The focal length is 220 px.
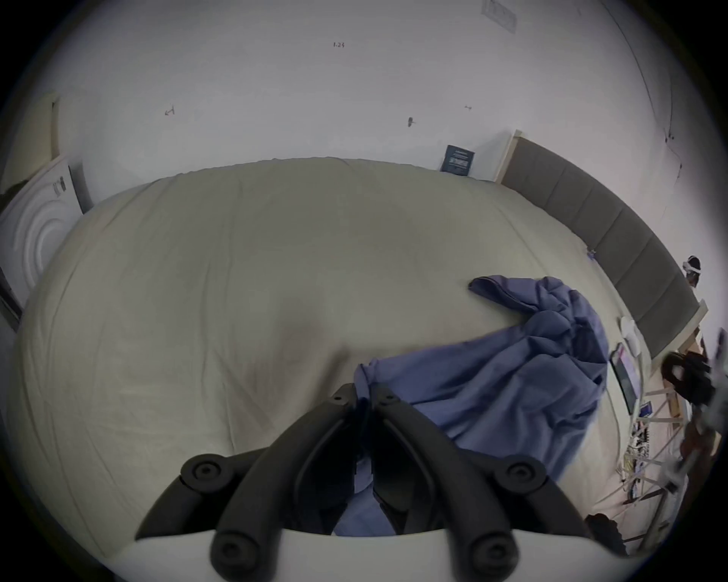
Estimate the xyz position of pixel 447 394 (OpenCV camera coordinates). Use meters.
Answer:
(0.077, 0.096, 0.177)

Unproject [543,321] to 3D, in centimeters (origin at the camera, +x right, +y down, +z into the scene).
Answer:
(27.3, 4.5, 25.2)

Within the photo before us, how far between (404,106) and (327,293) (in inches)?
34.66

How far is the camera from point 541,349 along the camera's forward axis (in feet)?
0.734

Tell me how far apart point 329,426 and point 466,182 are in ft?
3.137

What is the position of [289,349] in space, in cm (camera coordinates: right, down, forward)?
(-7.5, 5.8, 20.3)

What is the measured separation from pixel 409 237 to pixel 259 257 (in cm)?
24.9

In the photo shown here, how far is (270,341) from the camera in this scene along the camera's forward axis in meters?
0.204

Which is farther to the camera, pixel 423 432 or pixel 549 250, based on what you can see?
pixel 549 250

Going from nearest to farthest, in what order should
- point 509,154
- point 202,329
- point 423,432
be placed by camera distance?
1. point 423,432
2. point 202,329
3. point 509,154

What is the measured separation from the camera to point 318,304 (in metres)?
0.246

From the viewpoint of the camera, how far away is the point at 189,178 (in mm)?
482

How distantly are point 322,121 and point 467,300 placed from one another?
807 mm

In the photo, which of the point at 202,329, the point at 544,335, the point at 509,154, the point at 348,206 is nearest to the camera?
the point at 202,329

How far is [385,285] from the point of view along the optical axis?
0.926ft

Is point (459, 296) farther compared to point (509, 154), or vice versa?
point (509, 154)

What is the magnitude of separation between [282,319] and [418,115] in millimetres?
962

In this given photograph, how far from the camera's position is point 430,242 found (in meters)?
0.371

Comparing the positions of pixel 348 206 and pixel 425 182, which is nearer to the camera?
pixel 348 206

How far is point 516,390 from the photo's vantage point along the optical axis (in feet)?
0.590

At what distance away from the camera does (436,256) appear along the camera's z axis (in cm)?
34.6

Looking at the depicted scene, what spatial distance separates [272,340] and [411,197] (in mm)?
465

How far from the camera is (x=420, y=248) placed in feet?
1.154
